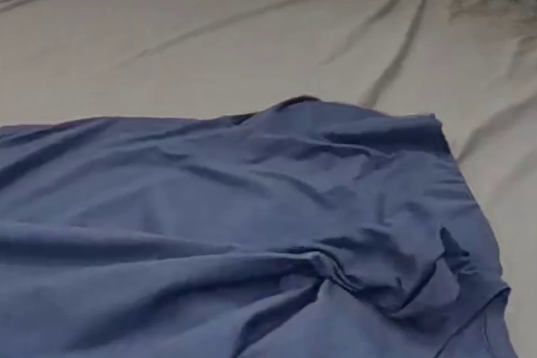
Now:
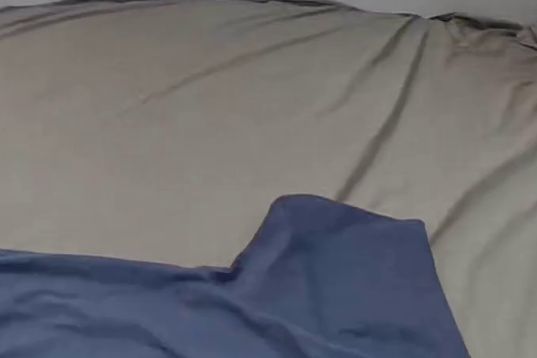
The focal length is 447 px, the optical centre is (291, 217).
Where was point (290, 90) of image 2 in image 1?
[289, 43]
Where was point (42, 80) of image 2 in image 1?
[33, 46]
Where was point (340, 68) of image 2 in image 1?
[340, 23]
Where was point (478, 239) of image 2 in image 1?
[493, 175]
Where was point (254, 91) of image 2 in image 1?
[251, 44]
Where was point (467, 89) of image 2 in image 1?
[471, 41]
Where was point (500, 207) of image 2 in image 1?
[514, 145]
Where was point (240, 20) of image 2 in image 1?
out of view
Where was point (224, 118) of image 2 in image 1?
[219, 68]
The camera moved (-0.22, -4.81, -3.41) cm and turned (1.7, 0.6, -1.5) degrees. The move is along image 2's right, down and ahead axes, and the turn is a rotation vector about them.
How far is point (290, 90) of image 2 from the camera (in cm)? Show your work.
In image 1: (289, 43)
Lens distortion: too large to triangulate
Estimated depth ≈ 71.1 cm
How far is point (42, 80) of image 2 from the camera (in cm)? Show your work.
In image 1: (33, 46)
Lens distortion: too large to triangulate
Estimated depth ≈ 73.7 cm
